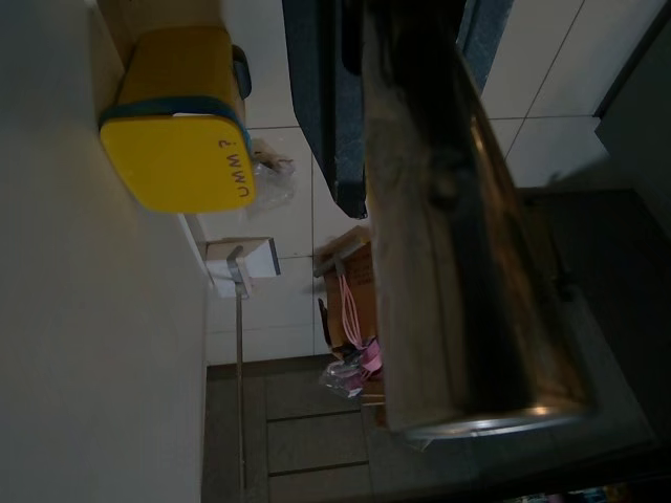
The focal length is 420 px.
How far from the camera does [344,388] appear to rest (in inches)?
52.39

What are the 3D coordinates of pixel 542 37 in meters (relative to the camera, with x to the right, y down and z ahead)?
(0.431, -0.458, 0.847)

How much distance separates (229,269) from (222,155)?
61.9 centimetres

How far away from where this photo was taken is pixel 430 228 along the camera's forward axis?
6.3 cm

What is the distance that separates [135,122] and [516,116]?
0.844 metres

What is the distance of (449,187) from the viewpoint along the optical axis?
6.4 centimetres

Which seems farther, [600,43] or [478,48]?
[600,43]

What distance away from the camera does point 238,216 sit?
45.89 inches

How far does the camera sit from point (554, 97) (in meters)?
0.964

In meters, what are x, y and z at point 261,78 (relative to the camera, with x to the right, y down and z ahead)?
(-0.149, -0.372, 0.851)

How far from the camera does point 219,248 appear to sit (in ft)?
4.028

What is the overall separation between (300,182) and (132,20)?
0.500 meters

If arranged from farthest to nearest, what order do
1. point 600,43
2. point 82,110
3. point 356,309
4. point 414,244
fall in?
point 356,309 > point 600,43 > point 82,110 > point 414,244

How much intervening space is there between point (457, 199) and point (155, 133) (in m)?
0.653

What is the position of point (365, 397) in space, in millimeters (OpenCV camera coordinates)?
(97, 430, 1281)

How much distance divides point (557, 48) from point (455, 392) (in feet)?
3.419

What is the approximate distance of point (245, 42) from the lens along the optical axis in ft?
2.629

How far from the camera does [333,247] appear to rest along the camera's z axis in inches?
52.18

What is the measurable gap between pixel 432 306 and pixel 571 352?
19 mm

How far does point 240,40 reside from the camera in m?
0.798

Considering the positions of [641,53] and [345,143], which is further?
[641,53]

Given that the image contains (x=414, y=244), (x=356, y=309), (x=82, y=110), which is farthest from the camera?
(x=356, y=309)

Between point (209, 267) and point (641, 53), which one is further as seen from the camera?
point (209, 267)
